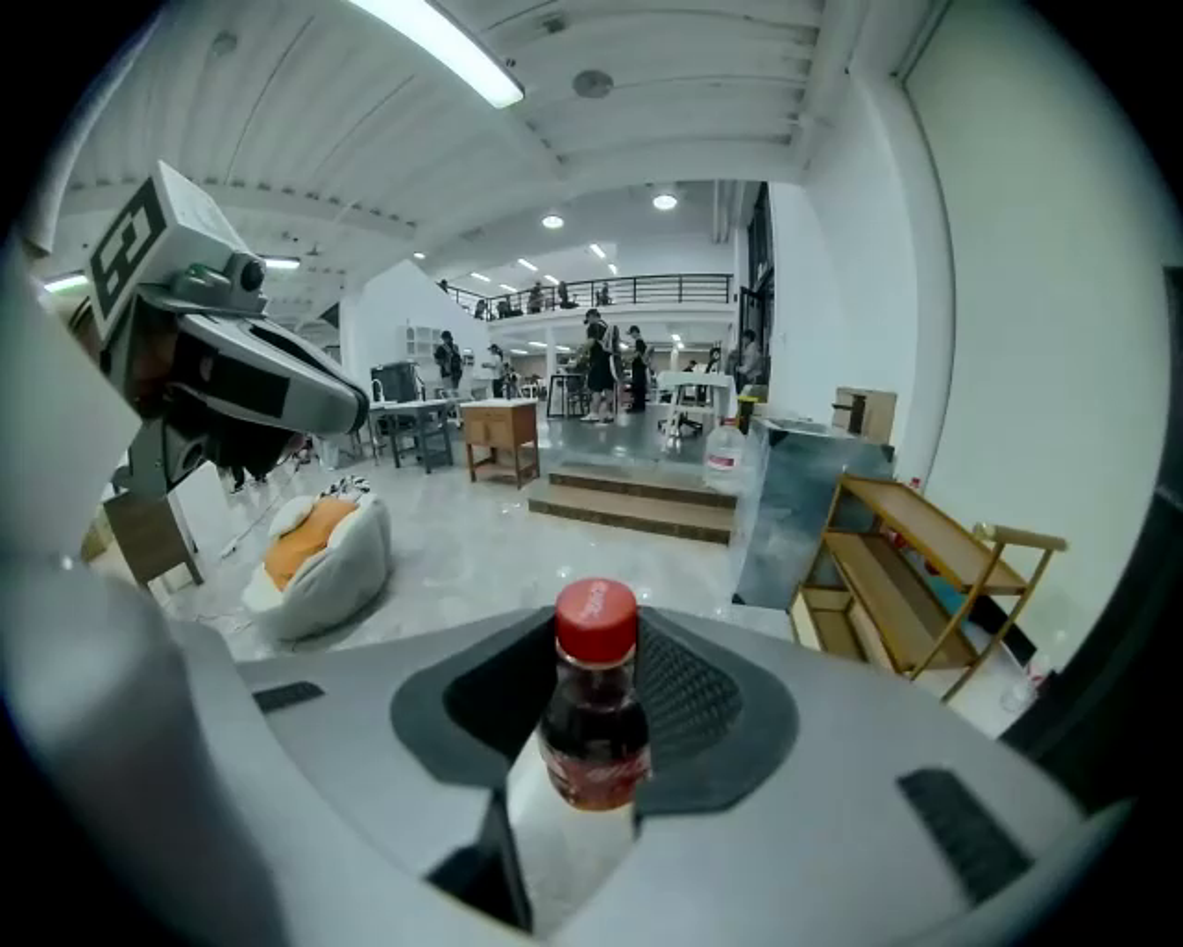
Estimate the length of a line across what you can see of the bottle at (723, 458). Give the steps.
Actual span ~ 52.7 cm
Opposite edges: (720, 490), (727, 418)
Span in pixels = sqrt((727 - 720)**2 + (490 - 418)**2) = 72 px
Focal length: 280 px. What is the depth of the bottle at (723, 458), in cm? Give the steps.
Distance = focal length * actual span / span in pixels = 280 * 52.7 / 72 = 204.9 cm
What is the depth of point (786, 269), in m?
2.08
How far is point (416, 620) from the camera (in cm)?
102.4
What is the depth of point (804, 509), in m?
0.94
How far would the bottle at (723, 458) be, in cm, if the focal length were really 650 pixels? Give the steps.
Distance = focal length * actual span / span in pixels = 650 * 52.7 / 72 = 475.8 cm
